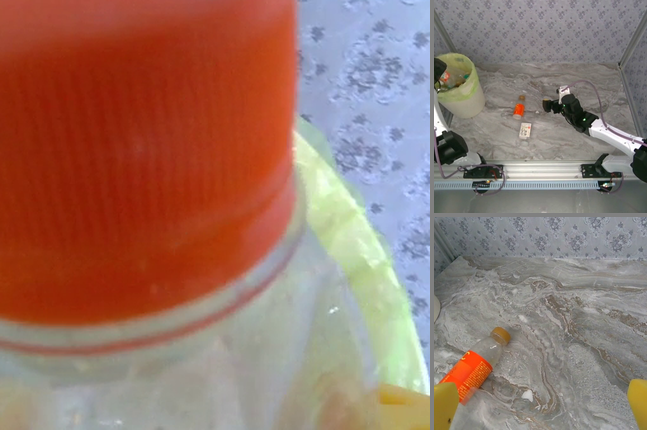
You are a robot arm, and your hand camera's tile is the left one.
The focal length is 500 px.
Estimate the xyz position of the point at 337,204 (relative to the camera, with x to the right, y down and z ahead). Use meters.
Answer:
(0.056, -0.005, 0.235)

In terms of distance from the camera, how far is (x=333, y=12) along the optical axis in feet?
1.43

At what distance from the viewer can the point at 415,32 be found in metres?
0.41

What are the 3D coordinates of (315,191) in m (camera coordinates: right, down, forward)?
(0.046, -0.011, 0.235)

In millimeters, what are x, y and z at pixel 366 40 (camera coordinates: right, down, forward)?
(128, -148, 435)

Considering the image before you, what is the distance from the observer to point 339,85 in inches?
18.47

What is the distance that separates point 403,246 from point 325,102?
173mm

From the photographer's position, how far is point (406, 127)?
18.07 inches

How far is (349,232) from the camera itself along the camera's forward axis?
23.6 centimetres

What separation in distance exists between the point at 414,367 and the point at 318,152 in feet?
0.33

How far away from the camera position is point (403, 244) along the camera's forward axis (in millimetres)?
530

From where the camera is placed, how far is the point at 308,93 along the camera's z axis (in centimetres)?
48.9

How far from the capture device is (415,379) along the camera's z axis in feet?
0.71

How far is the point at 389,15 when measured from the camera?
41.4cm
